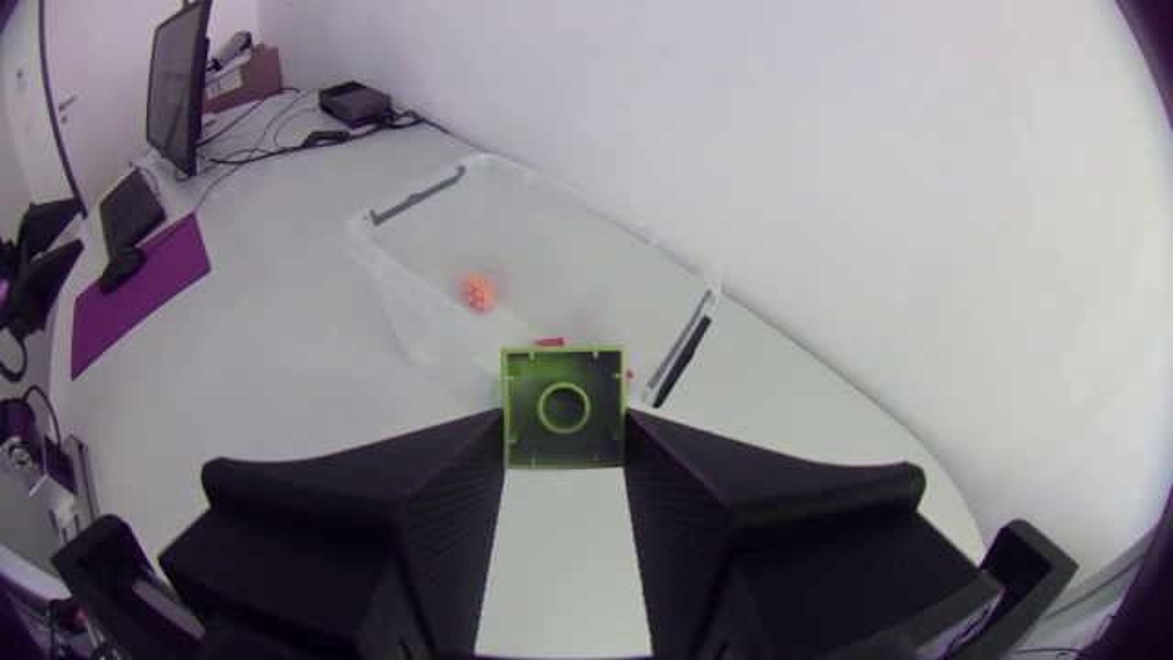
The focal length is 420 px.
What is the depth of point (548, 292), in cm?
46.1
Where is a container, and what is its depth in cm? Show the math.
Location: (596, 285)
Endpoints: (460, 393), (570, 190)
Span in the image = √((570 − 460)² + (393 − 190)²) = 231 px
True span ≈ 22.2 cm
Depth = focal length × true span / span in the image = 420 × 22.2 / 231 = 40.4 cm
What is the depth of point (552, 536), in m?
0.334
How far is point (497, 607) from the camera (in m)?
0.281
